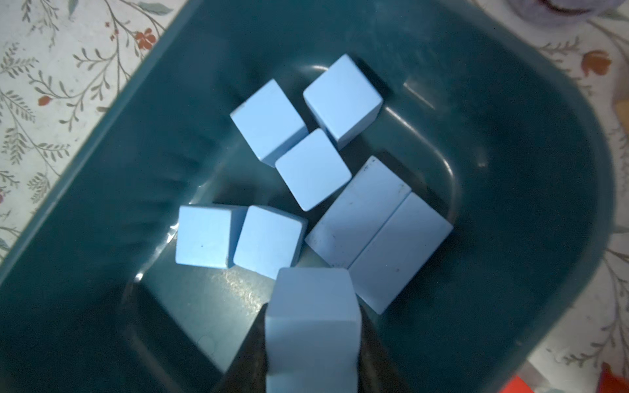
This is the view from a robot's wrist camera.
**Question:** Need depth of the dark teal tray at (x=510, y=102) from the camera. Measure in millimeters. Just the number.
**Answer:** 85

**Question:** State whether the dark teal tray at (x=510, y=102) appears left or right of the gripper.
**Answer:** right

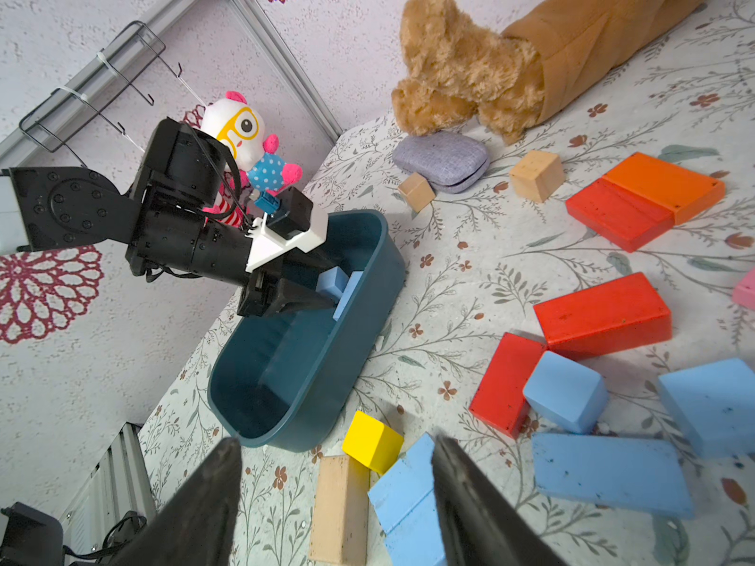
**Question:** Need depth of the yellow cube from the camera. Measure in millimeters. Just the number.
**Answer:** 232

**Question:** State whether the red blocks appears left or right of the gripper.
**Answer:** right

